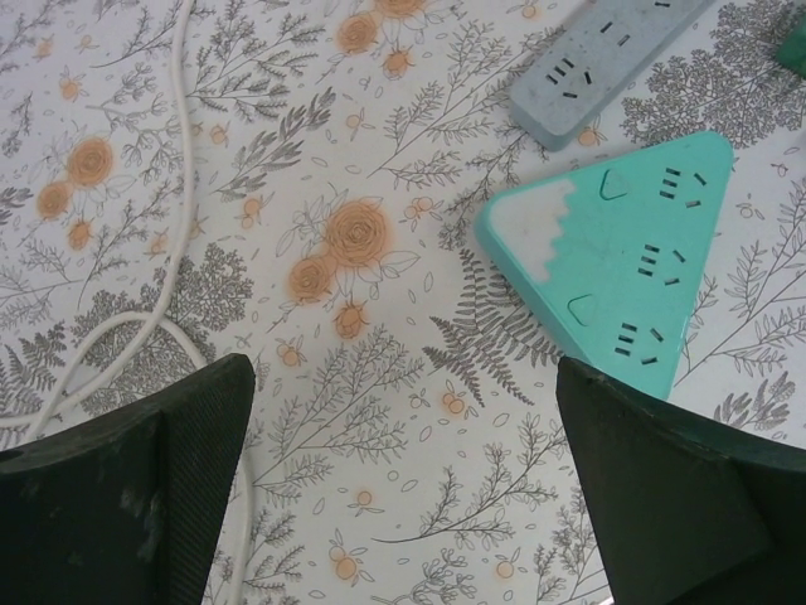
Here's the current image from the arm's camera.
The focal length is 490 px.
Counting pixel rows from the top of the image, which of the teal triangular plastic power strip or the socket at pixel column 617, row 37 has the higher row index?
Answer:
the teal triangular plastic power strip
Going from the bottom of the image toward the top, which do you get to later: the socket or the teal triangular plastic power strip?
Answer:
the socket
